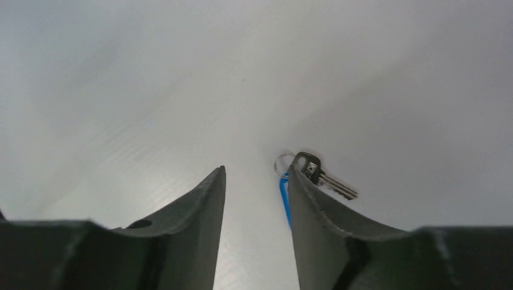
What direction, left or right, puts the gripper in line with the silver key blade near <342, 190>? Pretty sure it's right.
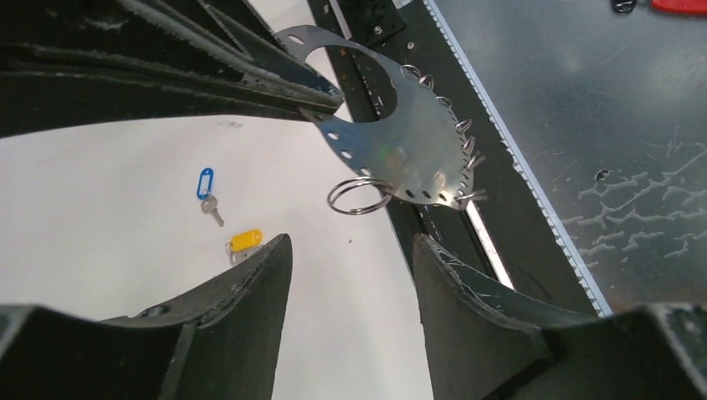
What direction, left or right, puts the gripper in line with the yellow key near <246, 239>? Pretty sure it's left.
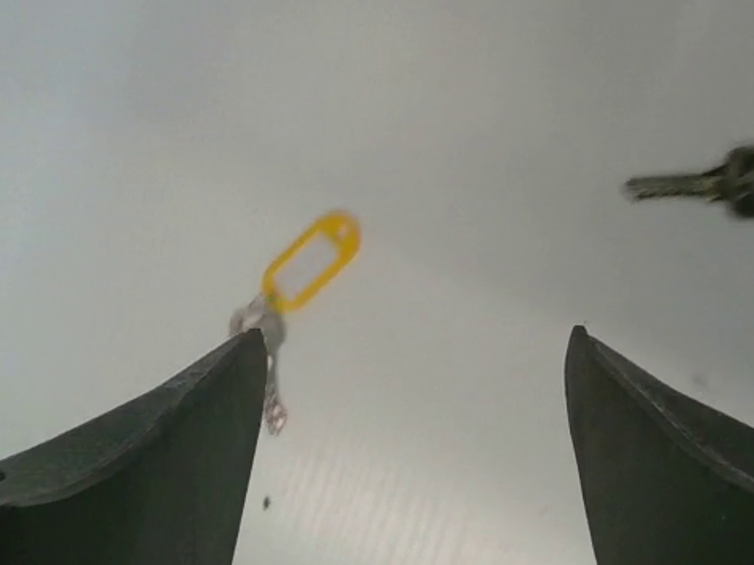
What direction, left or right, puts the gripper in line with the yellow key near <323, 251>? Pretty sure it's left.
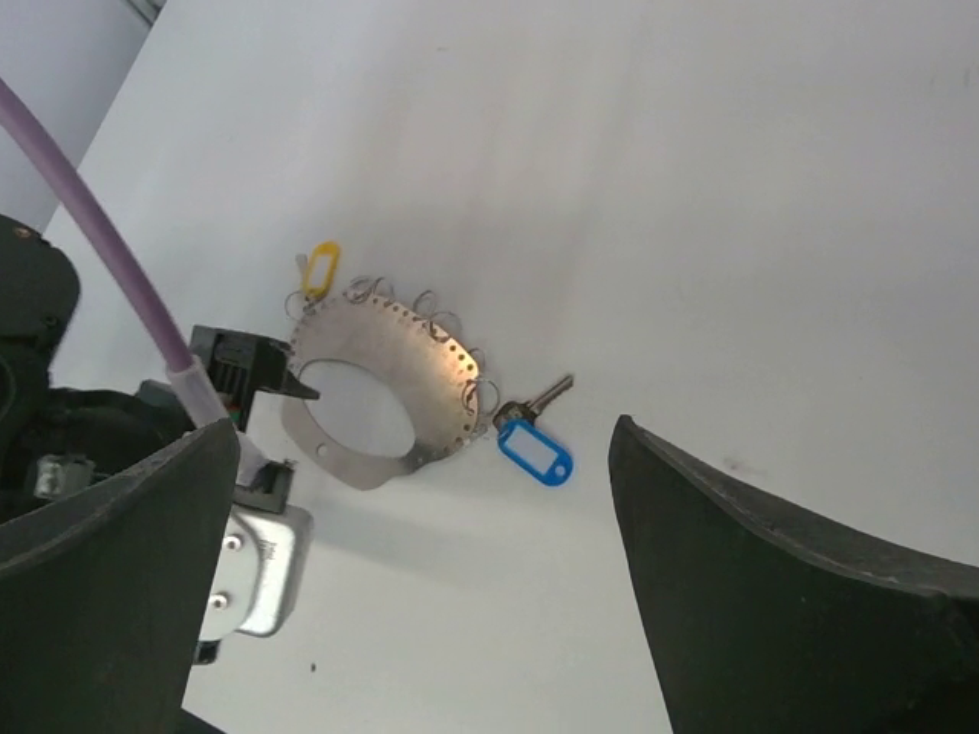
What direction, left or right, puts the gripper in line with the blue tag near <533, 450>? Pretty sure it's right.
